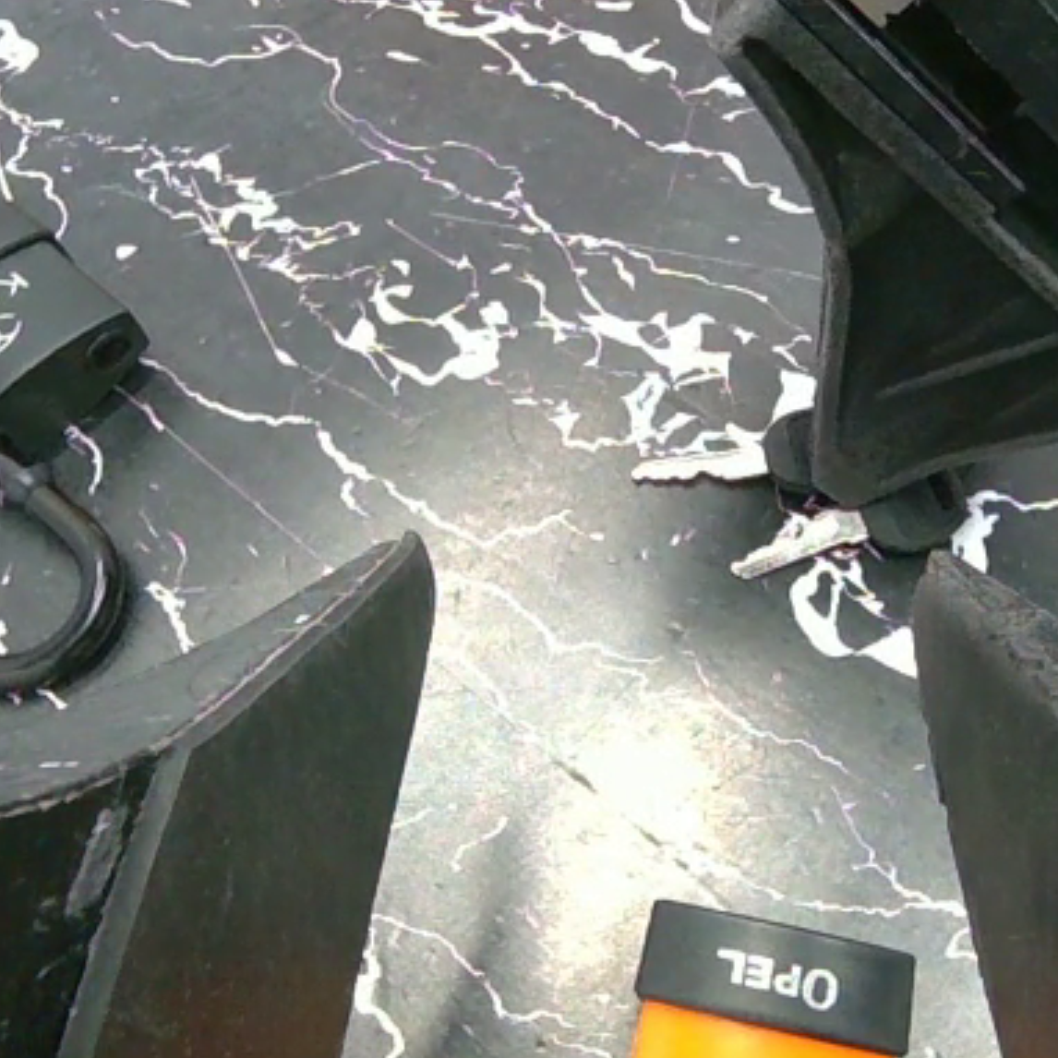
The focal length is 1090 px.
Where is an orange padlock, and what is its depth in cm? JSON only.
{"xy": [763, 1009], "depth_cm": 17.4}
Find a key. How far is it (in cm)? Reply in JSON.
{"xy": [804, 538], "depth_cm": 24.6}
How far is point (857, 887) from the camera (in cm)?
20.6
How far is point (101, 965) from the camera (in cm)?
6.7
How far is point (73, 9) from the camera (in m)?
0.34
